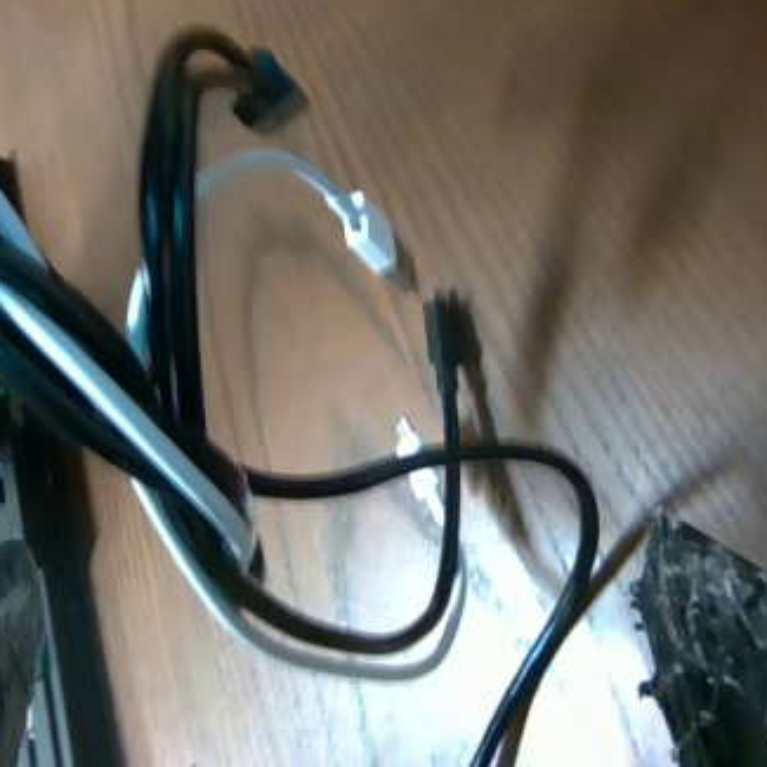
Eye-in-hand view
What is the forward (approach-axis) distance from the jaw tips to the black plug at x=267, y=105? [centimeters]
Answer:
28.4
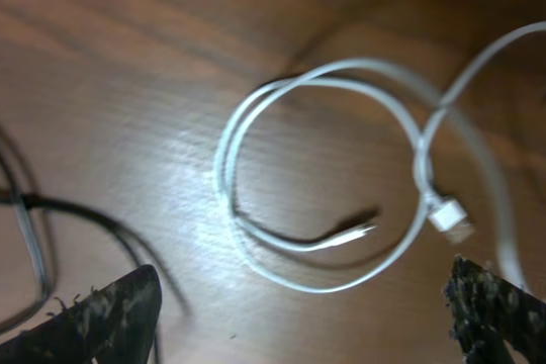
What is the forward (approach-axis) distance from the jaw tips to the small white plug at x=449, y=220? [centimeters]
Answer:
7.9
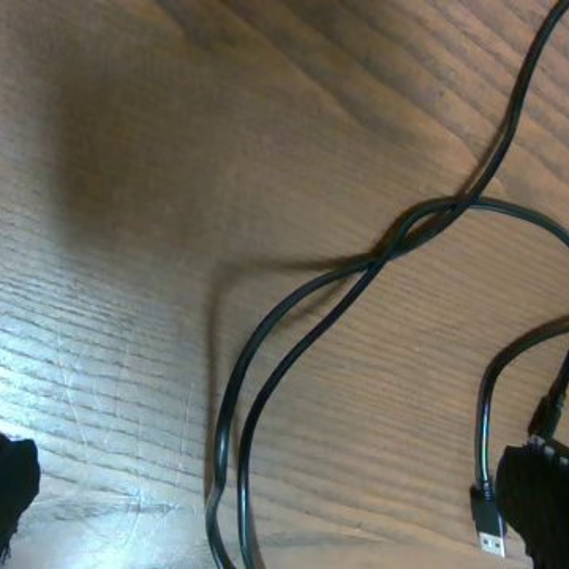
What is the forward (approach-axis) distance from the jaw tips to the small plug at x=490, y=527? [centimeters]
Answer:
11.4
